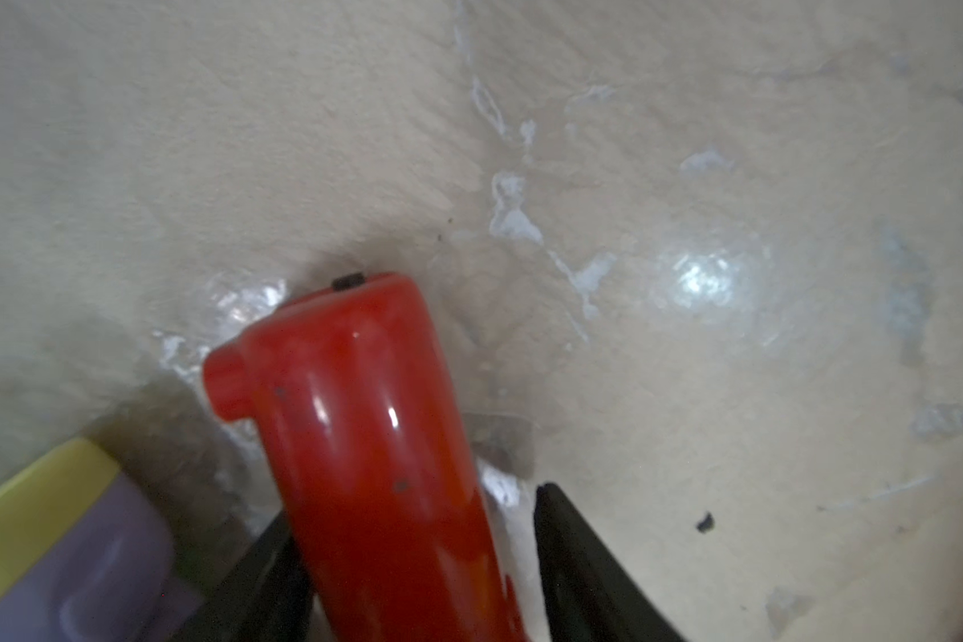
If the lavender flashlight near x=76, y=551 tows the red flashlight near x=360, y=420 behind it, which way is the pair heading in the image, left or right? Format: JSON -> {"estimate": "left"}
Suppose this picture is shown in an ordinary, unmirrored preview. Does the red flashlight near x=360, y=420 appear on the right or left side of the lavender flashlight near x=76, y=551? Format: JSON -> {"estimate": "right"}
